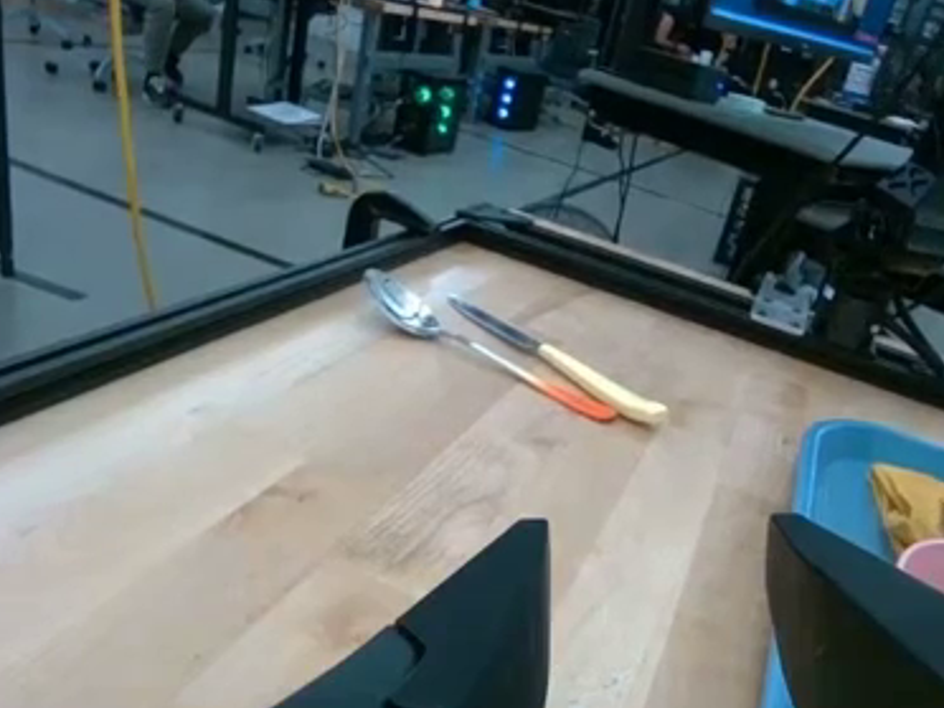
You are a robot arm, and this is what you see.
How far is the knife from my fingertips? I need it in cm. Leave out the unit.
42.4
